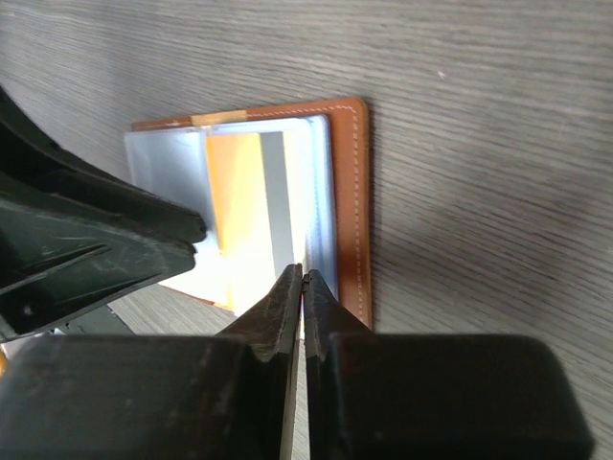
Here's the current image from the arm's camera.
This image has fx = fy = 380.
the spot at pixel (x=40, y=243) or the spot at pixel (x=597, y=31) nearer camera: spot at pixel (x=597, y=31)
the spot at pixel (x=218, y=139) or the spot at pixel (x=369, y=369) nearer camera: spot at pixel (x=369, y=369)
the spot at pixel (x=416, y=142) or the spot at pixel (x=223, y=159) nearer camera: spot at pixel (x=416, y=142)
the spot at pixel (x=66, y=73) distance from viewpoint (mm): 275
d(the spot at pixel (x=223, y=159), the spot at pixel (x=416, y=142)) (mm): 85
